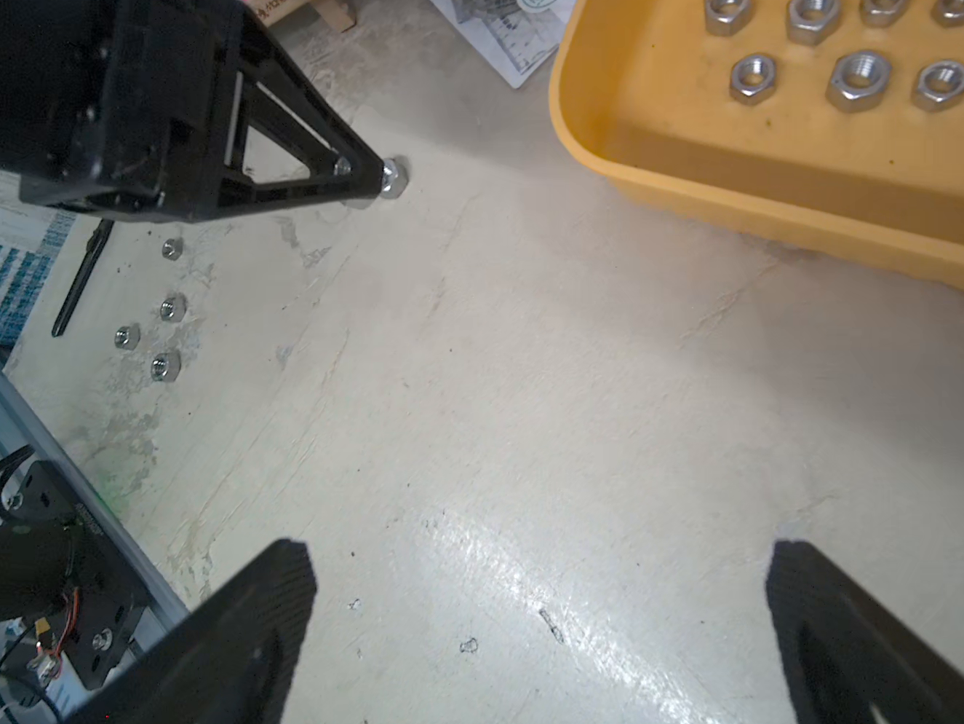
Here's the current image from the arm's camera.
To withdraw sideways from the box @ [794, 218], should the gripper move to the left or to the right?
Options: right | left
left
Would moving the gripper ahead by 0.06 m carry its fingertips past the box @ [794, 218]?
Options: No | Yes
No
